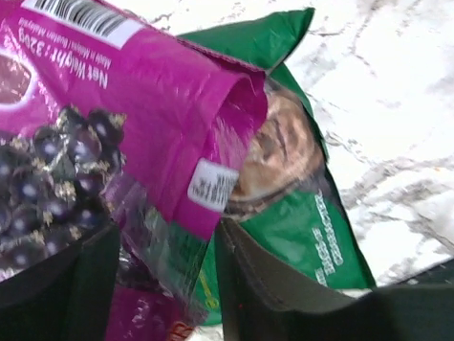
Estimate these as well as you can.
Prompt: If the image were flipped vertically, which would be further left, the green packet near <305, 232> or the purple packet near <67, 116>?
Response: The purple packet

Prompt: A puck slides from the green packet near <305, 232> horizontally toward the left border of the image. Will it go over the image's central vertical line?
Response: Yes

